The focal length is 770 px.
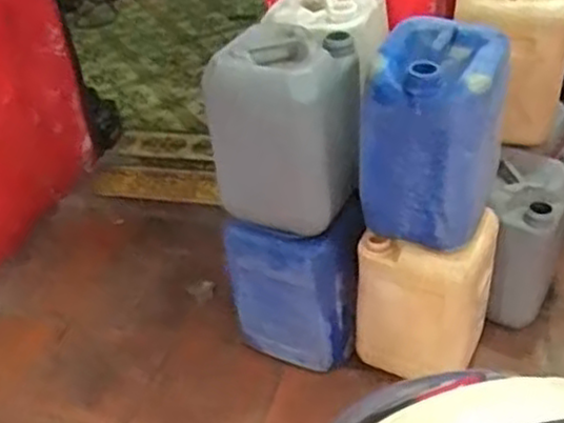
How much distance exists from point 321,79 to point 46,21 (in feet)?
3.470

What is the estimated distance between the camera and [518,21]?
1.703m

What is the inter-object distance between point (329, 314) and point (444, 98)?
1.943 feet

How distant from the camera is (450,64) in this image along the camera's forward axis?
1409 millimetres

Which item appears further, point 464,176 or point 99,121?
point 99,121

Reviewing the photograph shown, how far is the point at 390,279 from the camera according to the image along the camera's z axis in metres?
1.655

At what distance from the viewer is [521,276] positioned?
6.006 feet

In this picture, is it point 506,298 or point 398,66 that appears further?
point 506,298

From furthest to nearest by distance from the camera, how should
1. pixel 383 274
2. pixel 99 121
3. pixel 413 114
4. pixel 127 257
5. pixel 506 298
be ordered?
pixel 99 121
pixel 127 257
pixel 506 298
pixel 383 274
pixel 413 114

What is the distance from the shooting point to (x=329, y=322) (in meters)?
1.734

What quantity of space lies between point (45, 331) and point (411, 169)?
1.036m

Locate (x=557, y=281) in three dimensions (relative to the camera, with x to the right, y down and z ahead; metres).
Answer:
(0.757, 0.193, 2.108)

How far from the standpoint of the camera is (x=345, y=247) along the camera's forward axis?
1.685 metres

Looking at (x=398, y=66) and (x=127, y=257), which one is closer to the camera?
(x=398, y=66)

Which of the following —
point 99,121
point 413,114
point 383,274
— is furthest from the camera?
point 99,121

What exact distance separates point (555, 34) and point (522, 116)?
0.676 feet

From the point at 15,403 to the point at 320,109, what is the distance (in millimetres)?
977

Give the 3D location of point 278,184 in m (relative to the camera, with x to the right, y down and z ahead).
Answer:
(-0.007, -0.054, 1.567)

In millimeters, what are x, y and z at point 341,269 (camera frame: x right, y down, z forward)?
(131, 128, 1698)

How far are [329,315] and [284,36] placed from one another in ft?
2.014

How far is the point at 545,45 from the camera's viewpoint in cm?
172.6

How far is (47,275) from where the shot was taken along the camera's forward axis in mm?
2135

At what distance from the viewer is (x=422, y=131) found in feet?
4.552
